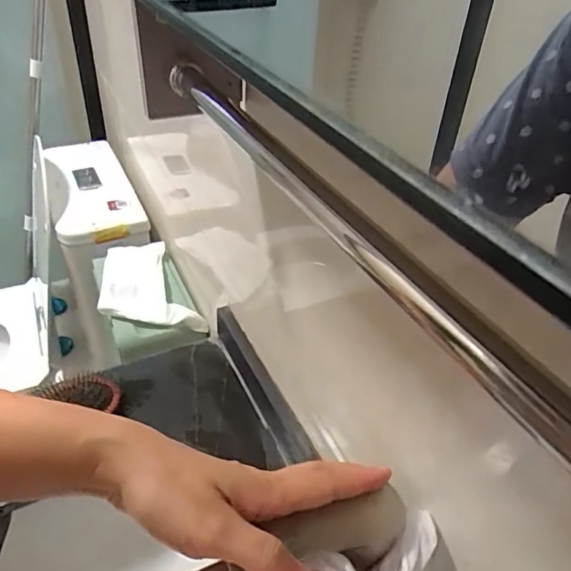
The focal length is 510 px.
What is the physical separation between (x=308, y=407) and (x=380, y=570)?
19.3cm

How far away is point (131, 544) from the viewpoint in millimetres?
548

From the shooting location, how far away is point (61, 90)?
1.39 m

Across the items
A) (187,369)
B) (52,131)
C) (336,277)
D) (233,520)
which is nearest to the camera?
(233,520)

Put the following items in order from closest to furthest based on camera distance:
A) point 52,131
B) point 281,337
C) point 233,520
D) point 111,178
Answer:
1. point 233,520
2. point 281,337
3. point 111,178
4. point 52,131

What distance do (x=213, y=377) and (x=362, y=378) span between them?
27.2cm

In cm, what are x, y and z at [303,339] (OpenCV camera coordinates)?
(1.8, 5.2, 49.7)

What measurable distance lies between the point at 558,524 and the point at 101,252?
0.79m

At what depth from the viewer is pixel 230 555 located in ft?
0.84

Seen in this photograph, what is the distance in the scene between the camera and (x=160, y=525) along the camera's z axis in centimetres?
25.9

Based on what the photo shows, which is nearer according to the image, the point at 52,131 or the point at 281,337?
the point at 281,337

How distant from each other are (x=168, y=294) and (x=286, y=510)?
1.888 ft

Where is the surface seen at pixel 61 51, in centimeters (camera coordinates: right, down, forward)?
(-58.2, -60.7, 130.9)

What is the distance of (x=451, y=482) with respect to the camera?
347mm

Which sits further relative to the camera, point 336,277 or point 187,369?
point 187,369

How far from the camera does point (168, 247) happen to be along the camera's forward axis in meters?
0.93

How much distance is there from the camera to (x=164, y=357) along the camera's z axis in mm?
640

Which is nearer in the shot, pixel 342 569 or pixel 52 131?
pixel 342 569

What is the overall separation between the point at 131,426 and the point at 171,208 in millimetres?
737

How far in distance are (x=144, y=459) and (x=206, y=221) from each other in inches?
29.33

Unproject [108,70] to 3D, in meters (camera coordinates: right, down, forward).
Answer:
(-0.431, -0.522, 1.228)

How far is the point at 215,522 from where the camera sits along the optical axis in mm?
257

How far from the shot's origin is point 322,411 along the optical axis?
0.46 meters
